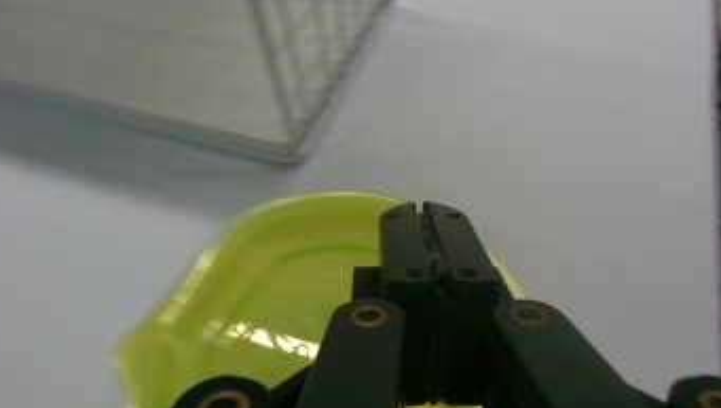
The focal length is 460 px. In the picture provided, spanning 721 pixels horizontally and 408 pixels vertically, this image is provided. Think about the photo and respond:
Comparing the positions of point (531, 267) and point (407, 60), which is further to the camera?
point (407, 60)

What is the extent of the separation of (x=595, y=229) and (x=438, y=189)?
75mm

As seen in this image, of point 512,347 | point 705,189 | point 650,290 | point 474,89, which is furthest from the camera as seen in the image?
point 474,89

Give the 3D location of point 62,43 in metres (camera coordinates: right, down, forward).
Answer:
(-0.189, -0.102, 0.301)

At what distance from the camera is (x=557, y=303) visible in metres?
0.189

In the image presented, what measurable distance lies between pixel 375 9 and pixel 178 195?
0.175 m

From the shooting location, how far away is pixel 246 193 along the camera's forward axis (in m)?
0.236

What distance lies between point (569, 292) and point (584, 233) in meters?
0.032

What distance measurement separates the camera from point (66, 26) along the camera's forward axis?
0.313 metres

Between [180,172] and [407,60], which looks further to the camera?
[407,60]

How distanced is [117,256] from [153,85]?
0.104 meters

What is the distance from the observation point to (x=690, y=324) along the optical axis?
0.585 feet

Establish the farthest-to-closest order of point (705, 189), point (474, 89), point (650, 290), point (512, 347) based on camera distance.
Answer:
point (474, 89) > point (705, 189) > point (650, 290) > point (512, 347)

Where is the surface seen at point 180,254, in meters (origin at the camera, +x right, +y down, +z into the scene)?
(-0.084, 0.024, 0.219)

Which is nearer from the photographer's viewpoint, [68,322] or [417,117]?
[68,322]

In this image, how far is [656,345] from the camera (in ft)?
0.574

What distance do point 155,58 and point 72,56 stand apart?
0.054 metres

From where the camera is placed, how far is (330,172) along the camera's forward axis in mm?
240

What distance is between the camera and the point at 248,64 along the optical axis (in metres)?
0.273

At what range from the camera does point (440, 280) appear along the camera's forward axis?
8.1 cm

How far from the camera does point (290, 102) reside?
0.250 meters

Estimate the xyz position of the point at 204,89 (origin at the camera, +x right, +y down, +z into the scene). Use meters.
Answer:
(-0.087, -0.064, 0.263)

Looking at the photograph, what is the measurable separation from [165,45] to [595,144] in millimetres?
258
